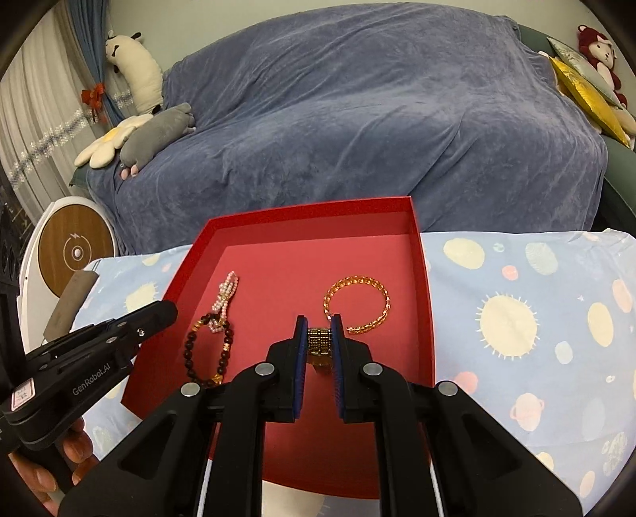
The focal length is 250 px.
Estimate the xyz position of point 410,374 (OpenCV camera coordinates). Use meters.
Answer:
(0.068, 0.086, 0.158)

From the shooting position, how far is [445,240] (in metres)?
0.24

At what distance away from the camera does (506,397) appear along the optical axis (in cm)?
12.2

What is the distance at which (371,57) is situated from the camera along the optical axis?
0.70m

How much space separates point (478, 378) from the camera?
0.14 metres

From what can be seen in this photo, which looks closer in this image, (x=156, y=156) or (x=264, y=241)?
(x=264, y=241)

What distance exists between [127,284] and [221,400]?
0.38 m

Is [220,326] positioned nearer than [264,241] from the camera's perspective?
Yes

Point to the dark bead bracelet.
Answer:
(207, 350)

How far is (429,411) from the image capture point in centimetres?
6.0

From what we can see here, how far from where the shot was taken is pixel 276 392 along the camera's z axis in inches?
2.79

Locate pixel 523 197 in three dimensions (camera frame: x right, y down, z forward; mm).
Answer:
(598, -176, 512)

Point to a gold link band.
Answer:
(320,344)

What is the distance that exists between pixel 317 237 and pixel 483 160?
0.56 metres

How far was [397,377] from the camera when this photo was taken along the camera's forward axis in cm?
7.2

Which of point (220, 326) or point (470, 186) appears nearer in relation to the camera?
point (220, 326)

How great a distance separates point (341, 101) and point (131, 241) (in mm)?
1130

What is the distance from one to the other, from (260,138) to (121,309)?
57.9cm

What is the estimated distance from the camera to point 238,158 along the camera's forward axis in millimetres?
660
